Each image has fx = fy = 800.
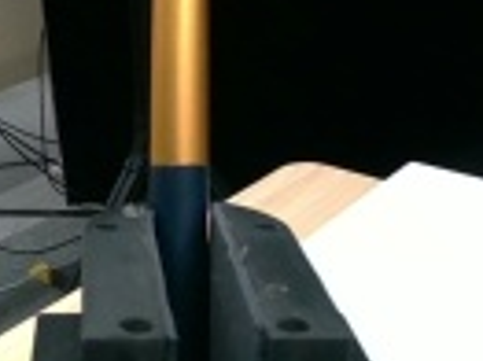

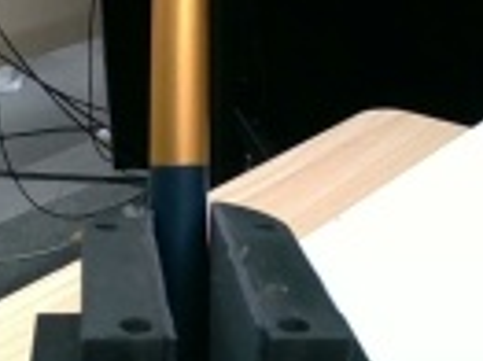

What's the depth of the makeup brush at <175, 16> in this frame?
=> 11.6 cm
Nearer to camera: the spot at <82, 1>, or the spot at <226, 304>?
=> the spot at <226, 304>
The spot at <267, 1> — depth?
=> 139.1 cm
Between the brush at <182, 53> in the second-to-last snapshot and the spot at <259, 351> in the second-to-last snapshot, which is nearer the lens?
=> the spot at <259, 351> in the second-to-last snapshot
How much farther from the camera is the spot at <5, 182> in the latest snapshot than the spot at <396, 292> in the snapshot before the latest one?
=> 149.6 cm
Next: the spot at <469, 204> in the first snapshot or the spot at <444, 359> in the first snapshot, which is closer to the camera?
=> the spot at <444, 359> in the first snapshot
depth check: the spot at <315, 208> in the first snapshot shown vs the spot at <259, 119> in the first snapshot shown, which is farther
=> the spot at <259, 119> in the first snapshot shown
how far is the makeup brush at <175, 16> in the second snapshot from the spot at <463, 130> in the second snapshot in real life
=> 50.9 cm
